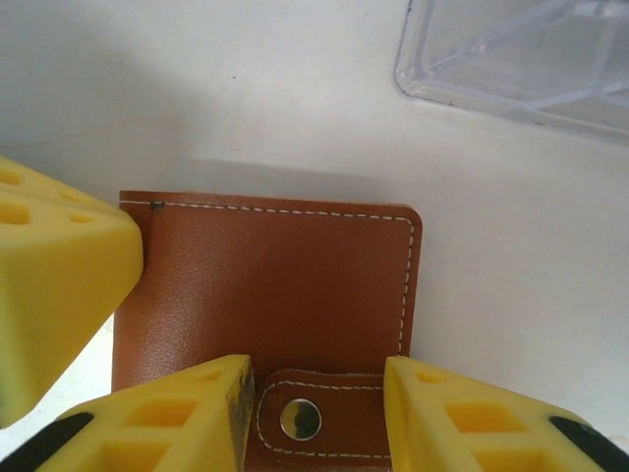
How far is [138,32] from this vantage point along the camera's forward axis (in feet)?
0.339

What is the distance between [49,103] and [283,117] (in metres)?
0.066

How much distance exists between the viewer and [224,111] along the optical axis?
0.341ft

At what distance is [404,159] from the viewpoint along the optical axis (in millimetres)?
102

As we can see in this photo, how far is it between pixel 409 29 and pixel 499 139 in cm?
3.7

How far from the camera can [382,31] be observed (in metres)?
0.100

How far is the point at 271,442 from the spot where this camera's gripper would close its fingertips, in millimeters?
19

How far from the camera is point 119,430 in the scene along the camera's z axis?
0.196 feet

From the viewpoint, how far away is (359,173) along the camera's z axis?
103 millimetres

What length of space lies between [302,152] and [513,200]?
0.057 metres

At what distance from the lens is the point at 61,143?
0.351 ft

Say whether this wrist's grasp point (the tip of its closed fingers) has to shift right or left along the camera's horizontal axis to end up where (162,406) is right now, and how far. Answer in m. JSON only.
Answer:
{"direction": "left", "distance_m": 0.029}

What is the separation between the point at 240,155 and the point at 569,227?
0.090m

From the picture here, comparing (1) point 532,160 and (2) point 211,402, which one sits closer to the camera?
(2) point 211,402

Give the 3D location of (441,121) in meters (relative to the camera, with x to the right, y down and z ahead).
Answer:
(0.034, -0.030, 0.101)

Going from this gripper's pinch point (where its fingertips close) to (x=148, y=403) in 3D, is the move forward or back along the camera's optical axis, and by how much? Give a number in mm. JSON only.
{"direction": "back", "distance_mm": 24}

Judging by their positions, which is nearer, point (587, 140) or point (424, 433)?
point (424, 433)

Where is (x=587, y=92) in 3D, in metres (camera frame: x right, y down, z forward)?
(0.070, -0.037, 0.098)

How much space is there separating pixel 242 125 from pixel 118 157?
0.036 m

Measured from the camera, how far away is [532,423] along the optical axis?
0.062m

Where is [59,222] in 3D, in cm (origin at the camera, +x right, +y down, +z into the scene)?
(-4.6, -0.2, 7.0)

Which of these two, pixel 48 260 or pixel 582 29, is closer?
pixel 48 260

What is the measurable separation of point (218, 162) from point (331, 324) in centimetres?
5.3

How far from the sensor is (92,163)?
0.107 meters

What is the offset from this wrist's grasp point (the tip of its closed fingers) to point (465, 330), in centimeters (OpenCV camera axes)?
(4.0, -0.8, 1.1)
